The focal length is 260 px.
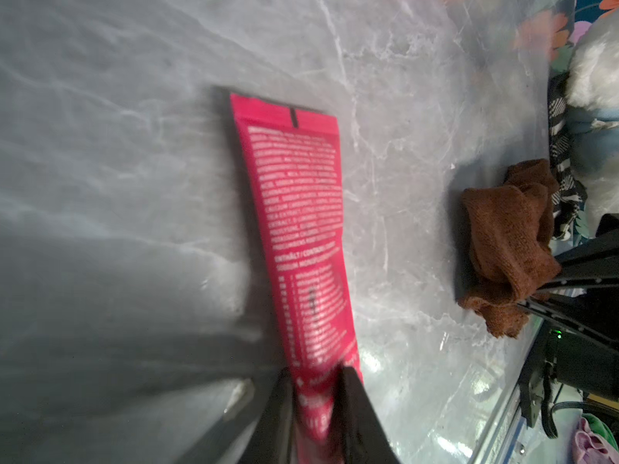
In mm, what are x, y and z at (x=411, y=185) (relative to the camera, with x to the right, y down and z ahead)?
(56, -24, 141)

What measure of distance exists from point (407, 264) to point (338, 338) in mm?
72

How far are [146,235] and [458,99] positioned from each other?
0.192 metres

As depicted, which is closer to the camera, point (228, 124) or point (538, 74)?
point (228, 124)

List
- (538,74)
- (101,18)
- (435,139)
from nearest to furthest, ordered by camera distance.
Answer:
(101,18) < (435,139) < (538,74)

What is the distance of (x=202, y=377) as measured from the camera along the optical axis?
82mm

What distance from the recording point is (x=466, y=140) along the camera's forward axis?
0.582ft

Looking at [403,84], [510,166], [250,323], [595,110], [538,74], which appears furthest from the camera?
[595,110]

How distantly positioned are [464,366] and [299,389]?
0.575 feet

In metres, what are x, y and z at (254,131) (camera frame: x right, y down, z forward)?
(-0.016, -0.027, 0.076)

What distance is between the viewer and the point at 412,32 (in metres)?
0.136

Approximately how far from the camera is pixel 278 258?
0.258 ft

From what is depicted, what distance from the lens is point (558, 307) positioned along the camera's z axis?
16.1 centimetres

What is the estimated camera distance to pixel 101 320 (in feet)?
0.221

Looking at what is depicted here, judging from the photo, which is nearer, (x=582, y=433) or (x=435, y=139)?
(x=435, y=139)

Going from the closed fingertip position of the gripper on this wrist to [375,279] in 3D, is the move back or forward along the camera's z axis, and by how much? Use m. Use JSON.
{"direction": "forward", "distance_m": 0.031}

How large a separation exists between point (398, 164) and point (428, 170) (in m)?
0.029

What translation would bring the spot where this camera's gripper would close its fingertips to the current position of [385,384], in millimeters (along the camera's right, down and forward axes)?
(35, 25, 40)

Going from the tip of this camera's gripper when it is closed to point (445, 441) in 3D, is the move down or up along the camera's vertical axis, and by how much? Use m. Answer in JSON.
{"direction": "down", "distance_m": 0.089}

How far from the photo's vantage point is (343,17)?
10.8cm

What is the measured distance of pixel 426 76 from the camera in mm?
145

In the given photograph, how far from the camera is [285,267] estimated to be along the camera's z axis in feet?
0.259

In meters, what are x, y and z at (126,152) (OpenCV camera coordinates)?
(-0.046, -0.019, 0.069)

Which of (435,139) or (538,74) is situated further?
(538,74)

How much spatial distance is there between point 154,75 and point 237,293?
0.063m

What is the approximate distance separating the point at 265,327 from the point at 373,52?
0.121 metres

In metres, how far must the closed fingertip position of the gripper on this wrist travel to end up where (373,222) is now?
0.067
